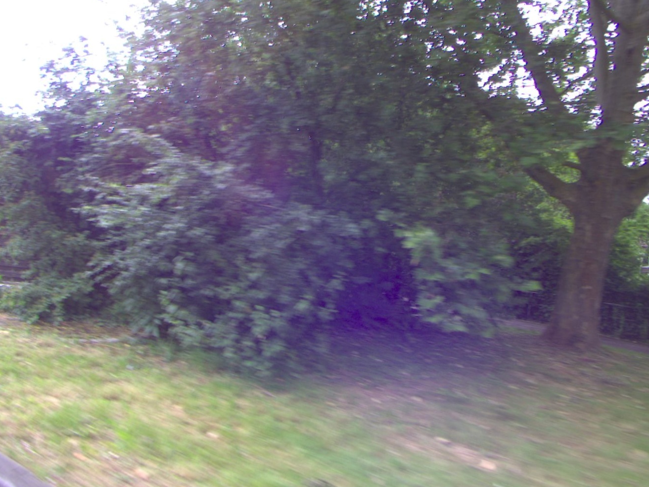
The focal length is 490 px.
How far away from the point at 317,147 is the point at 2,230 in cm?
476

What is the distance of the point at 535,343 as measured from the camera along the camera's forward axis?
1003cm

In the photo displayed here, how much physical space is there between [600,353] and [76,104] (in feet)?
32.3

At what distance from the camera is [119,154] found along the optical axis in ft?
21.3

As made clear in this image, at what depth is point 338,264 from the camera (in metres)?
6.29

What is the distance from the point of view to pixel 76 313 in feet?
21.8

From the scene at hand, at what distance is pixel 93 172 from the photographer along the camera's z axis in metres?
6.64

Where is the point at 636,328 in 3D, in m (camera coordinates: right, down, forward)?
(9.81, 2.61, 16.03)

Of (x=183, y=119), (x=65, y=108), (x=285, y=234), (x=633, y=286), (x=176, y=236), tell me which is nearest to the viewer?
(x=176, y=236)

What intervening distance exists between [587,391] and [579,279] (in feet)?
12.8

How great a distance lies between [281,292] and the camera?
5292mm

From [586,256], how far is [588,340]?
157cm

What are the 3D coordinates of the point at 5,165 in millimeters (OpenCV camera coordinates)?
(-4096, -967, 6025)

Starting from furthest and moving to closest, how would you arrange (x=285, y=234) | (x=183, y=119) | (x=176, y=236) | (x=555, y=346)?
1. (x=555, y=346)
2. (x=183, y=119)
3. (x=285, y=234)
4. (x=176, y=236)

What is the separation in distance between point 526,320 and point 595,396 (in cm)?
1233

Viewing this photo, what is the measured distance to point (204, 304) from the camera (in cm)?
615

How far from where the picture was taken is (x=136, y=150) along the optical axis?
6191 mm

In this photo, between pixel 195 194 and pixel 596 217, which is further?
pixel 596 217

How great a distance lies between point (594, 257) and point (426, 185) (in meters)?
5.09

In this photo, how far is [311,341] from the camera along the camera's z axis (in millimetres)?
7409

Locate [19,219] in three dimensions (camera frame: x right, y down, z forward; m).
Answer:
(-4.21, -0.31, 6.48)

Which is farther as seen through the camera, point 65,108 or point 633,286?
point 633,286

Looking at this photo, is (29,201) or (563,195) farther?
(563,195)
